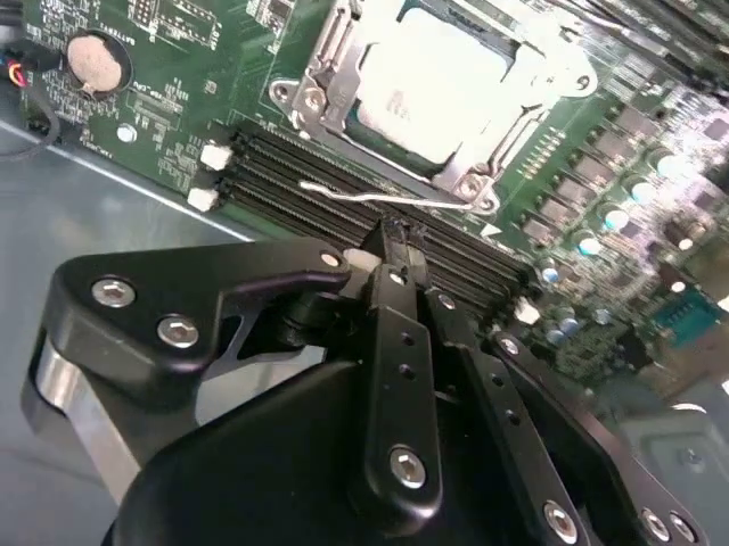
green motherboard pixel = (172,91)
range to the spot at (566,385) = 9.4 inches
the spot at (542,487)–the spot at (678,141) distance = 6.1 inches
